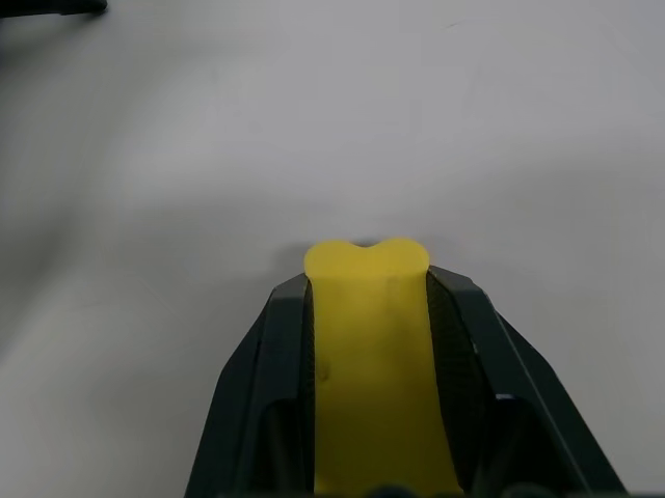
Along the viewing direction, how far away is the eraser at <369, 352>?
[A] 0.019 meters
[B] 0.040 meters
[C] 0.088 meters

C

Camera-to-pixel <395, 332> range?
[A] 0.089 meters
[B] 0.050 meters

A

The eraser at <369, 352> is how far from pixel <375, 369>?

0.004 meters.

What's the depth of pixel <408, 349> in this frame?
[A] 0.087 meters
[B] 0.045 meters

A

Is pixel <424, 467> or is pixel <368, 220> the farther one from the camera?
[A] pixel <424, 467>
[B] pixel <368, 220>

B

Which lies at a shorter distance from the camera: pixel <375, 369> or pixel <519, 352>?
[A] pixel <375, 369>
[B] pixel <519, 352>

B

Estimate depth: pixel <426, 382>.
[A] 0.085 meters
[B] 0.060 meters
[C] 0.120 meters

A

